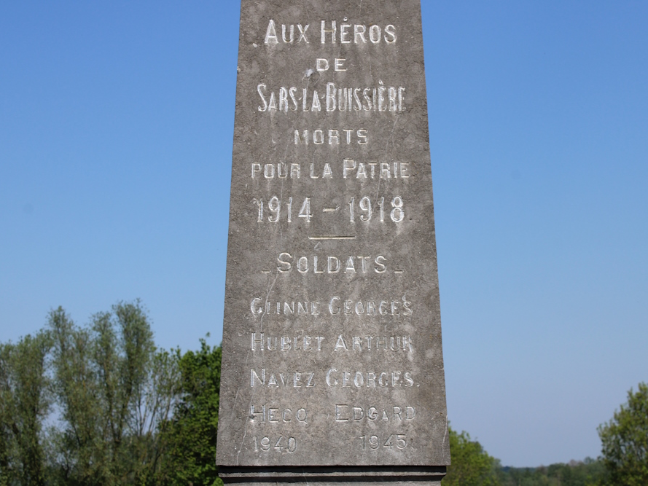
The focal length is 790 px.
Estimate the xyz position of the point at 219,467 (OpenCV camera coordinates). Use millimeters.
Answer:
(-857, 1833, 6469)

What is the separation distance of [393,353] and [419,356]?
22 cm

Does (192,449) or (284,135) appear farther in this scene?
(192,449)

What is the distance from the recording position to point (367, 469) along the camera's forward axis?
6429 mm

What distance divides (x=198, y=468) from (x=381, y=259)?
122ft

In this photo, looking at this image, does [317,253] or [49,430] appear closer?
[317,253]

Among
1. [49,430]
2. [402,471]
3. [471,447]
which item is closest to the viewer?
[402,471]

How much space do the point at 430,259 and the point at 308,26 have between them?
2.48 meters

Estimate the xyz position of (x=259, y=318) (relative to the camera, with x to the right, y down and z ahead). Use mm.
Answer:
(-543, 642, 6703)

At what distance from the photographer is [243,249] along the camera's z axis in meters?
6.84

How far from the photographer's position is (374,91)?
7213 millimetres

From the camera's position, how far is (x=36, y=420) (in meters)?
41.5

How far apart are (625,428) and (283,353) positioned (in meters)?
40.6

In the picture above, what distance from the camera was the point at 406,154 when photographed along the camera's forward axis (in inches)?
277

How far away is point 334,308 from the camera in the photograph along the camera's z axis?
6710 mm

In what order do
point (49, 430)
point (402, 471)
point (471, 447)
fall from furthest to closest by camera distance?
point (471, 447) > point (49, 430) > point (402, 471)

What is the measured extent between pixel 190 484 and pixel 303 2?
38.0 meters

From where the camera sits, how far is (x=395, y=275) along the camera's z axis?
6778mm

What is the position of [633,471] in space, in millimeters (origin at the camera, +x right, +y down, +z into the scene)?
(16481, 12176, 41845)

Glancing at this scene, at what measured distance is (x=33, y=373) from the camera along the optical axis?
41.8 metres

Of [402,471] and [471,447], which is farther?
[471,447]

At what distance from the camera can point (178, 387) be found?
44175mm

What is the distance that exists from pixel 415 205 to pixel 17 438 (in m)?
39.3
